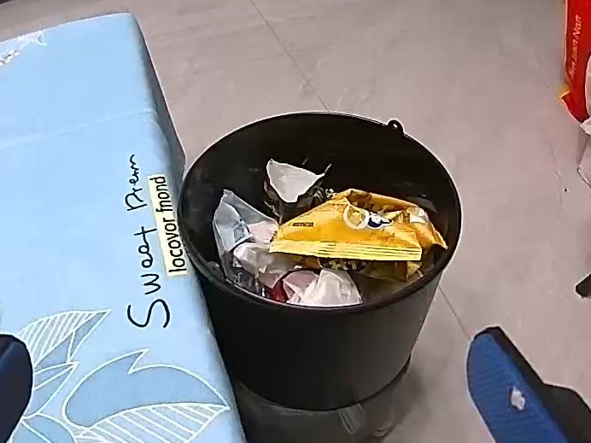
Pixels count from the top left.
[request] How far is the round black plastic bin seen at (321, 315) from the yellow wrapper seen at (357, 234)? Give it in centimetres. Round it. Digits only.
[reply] 7
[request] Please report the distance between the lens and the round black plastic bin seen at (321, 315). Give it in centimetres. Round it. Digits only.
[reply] 33
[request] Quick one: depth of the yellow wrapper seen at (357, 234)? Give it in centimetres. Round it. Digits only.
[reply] 37
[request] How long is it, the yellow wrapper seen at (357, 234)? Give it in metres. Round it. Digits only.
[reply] 0.12
